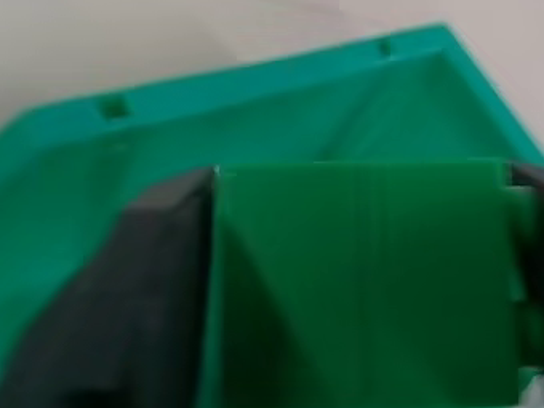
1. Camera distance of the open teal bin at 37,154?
about 12.8 cm
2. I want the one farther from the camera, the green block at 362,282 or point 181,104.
point 181,104
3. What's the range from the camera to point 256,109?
about 16.4 cm
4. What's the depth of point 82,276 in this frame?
about 7.0 cm
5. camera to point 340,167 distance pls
about 8.9 cm
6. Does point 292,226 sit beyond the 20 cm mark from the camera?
no
